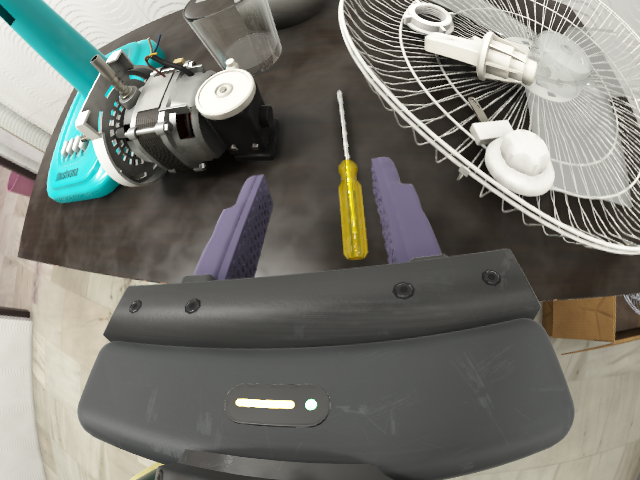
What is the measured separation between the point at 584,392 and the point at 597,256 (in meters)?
1.097

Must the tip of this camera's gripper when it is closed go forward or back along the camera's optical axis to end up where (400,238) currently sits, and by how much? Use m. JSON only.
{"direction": "back", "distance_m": 0.058}

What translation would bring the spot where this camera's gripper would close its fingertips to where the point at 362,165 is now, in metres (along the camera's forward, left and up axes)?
(0.074, -0.034, 0.029)

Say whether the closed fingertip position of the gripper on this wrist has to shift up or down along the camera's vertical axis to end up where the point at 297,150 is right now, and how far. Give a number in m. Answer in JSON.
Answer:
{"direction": "up", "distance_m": 0.045}

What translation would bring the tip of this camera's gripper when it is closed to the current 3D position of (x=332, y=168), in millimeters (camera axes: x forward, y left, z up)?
(78, -10, 27)

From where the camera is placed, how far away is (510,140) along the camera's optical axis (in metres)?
0.156

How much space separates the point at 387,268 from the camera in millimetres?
65

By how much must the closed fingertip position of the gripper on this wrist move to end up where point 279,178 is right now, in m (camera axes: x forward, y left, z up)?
(0.084, 0.033, 0.020)

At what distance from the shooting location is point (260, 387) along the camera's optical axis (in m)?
0.047

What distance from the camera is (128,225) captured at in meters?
0.254

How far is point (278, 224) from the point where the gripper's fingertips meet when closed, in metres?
0.083

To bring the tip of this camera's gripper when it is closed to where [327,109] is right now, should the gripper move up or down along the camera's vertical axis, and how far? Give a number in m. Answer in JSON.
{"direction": "up", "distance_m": 0.086}

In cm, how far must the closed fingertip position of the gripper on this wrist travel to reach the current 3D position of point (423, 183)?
10.2

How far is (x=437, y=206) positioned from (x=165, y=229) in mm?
235

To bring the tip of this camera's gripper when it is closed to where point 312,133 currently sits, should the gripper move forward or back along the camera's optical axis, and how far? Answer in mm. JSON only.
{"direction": "forward", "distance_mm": 89}

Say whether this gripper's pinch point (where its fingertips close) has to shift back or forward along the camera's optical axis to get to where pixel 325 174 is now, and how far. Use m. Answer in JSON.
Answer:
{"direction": "forward", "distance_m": 0.078}

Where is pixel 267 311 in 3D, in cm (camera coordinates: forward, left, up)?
(6.2, 1.2, -1.6)

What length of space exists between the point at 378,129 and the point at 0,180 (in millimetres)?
4037

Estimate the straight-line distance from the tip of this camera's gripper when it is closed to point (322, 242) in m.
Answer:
0.073

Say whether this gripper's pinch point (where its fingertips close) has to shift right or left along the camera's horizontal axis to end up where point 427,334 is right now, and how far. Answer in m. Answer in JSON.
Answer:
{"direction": "right", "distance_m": 0.021}
